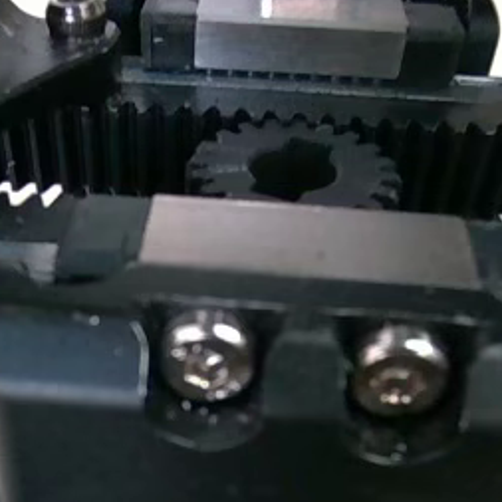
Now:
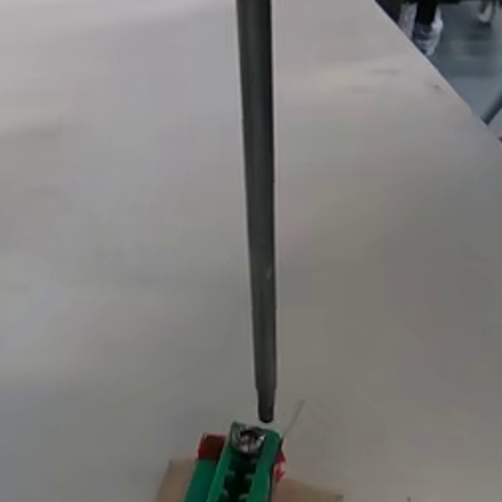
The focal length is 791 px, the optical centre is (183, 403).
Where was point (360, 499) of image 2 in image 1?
out of view
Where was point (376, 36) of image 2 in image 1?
out of view
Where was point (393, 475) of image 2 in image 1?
out of view
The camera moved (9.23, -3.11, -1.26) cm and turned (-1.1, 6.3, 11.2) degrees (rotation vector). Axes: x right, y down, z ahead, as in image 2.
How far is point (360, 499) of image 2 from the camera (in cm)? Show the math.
Same point in image 1: out of view, so can't triangulate
Depth by eye: about 12.6 cm
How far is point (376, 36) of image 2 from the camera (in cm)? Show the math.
Same point in image 1: out of view, so can't triangulate
Depth by eye: about 25.3 cm
